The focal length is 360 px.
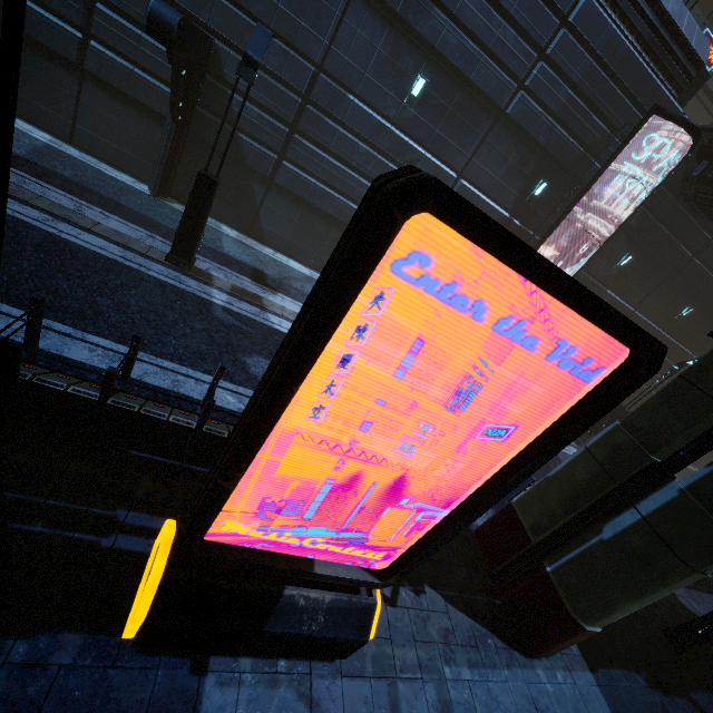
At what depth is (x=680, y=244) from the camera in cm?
1616

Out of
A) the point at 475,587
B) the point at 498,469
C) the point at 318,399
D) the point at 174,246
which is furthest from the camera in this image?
the point at 174,246

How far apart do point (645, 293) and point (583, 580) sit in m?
17.6

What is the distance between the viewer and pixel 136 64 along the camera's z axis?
10641 millimetres

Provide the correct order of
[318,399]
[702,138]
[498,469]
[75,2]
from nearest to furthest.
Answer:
1. [498,469]
2. [318,399]
3. [75,2]
4. [702,138]

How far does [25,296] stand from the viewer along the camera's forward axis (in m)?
6.07

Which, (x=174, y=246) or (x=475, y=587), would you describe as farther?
(x=174, y=246)

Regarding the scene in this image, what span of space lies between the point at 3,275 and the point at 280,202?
29.7 ft

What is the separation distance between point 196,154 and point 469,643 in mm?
15060

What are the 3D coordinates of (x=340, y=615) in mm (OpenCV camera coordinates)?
(-180, 2884, 3969)

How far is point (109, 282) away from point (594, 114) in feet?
54.3

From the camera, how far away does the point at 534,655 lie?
5.85m

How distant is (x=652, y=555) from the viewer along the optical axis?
4898 mm

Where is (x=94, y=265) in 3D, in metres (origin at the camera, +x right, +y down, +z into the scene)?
(-5.63, -1.95, 7.66)

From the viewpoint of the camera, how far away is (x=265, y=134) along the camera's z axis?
39.2 ft

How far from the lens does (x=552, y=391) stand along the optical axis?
3.09m

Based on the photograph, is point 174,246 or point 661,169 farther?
point 661,169

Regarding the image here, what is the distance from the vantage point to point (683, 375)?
213 inches

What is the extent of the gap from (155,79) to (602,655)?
18376 millimetres

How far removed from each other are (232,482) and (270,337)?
268 inches

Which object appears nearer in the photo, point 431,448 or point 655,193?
point 431,448

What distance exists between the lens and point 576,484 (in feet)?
20.0

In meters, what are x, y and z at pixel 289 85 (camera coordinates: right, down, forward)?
(-2.14, -8.63, 11.34)
